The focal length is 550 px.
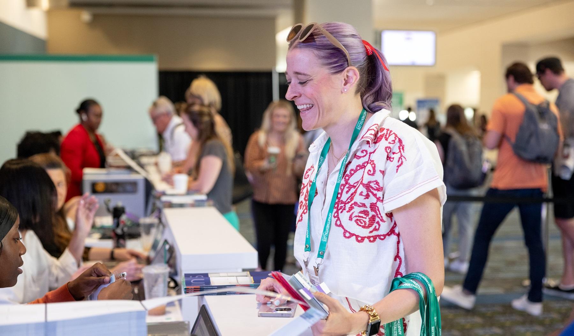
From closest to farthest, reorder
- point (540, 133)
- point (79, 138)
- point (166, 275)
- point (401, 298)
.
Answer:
point (401, 298) → point (166, 275) → point (540, 133) → point (79, 138)

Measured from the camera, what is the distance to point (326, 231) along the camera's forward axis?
1.19 m

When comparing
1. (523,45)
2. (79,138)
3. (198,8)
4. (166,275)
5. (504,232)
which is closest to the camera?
(166,275)

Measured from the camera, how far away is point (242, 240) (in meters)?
1.71

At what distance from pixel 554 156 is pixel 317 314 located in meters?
3.55

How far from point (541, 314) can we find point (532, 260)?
0.40 m

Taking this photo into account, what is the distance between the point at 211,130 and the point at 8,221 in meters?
2.41

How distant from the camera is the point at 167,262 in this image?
1.95 metres

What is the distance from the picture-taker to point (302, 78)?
1.23 metres

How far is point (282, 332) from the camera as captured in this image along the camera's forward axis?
0.88 meters

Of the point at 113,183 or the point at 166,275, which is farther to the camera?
the point at 113,183

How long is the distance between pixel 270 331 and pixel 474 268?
10.0 feet

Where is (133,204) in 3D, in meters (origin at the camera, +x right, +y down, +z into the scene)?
(-1.06, 0.25, 3.82)

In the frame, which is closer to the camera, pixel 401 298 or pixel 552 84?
pixel 401 298

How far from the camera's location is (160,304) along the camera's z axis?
0.81 m

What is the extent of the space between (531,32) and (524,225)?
379 inches

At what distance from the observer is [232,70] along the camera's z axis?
12.6m

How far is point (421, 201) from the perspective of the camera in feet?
3.63

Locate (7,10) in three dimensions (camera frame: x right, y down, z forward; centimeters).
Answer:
(-401, -226, 792)

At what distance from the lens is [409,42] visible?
4.38m

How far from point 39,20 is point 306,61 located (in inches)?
423

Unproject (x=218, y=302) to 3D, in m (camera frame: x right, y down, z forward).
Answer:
(-0.16, 0.31, 1.27)

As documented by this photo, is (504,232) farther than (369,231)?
Yes
